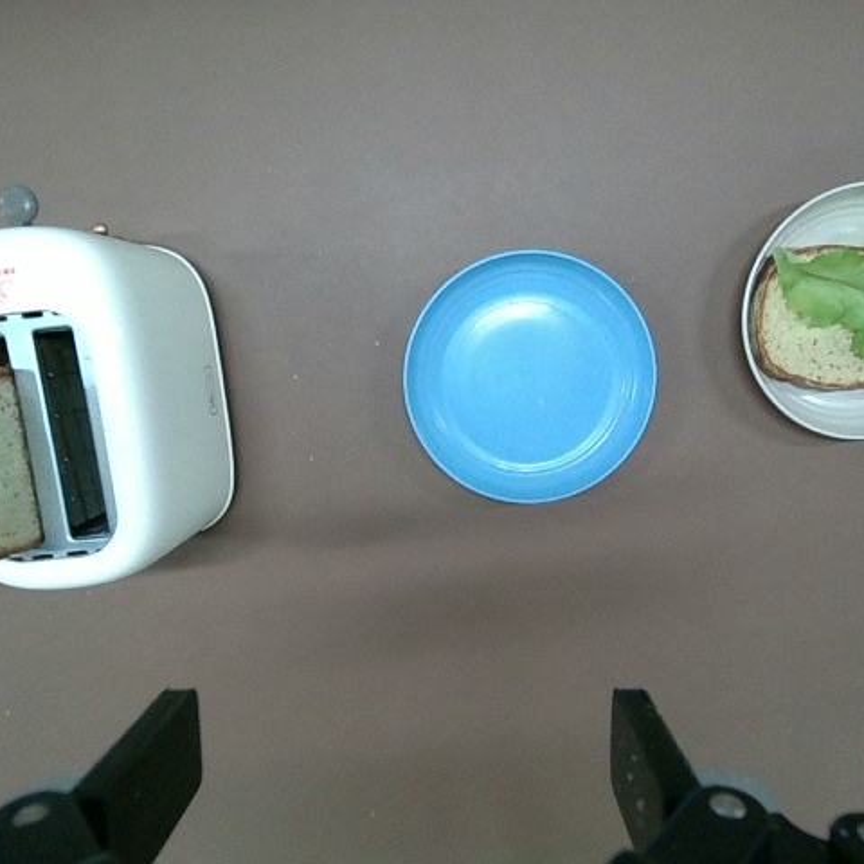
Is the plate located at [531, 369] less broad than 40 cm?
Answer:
yes
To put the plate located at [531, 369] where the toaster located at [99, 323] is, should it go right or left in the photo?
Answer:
left
